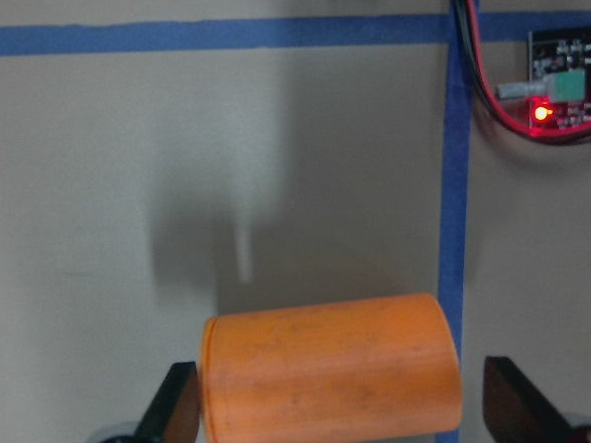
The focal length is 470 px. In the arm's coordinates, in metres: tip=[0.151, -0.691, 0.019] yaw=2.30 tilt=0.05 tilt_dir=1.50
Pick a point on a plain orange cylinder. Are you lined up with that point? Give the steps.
Plain orange cylinder: at (365, 369)
Where the gripper would land: (336, 370)
Offset right in the image: about 0.007 m
Offset up in the image: about 0.009 m
Image right, in the arm's axes = (cos(yaw), sin(yaw)) = (cos(2.30), sin(2.30)) = (-0.666, 0.746)
Image up, in the arm's axes = (-sin(yaw), cos(yaw)) = (-0.746, -0.666)
Move = offset right * image right + offset up * image up = 0.007 * (-0.666, 0.746) + 0.009 * (-0.746, -0.666) = (-0.011, -0.001) m
Target = tip + move = (0.151, -0.691) + (-0.011, -0.001) = (0.140, -0.692) m
Length of the move = sqrt((-0.011)^2 + (-0.001)^2) = 0.011 m
Lined up (within 0.02 m)? 0.011 < 0.02, so yes
